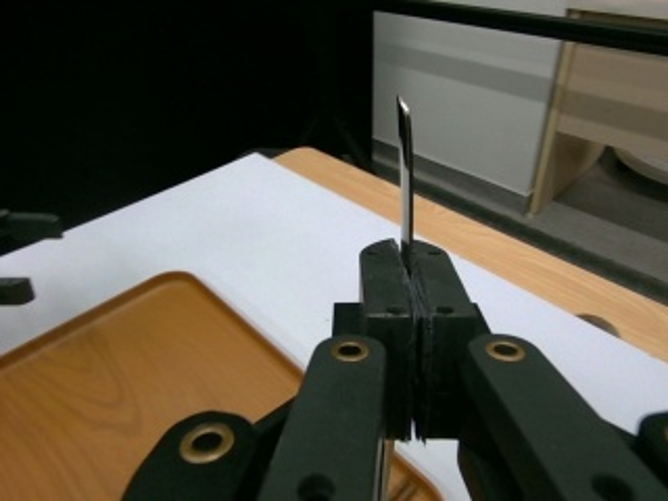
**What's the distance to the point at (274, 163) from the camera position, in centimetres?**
71.5 cm

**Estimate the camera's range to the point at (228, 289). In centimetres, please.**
49.0 cm

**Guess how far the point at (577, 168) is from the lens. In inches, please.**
65.9 in

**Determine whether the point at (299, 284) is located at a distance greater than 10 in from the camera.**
Yes

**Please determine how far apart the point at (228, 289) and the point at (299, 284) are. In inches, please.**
3.0 in

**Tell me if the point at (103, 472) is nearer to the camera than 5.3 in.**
No

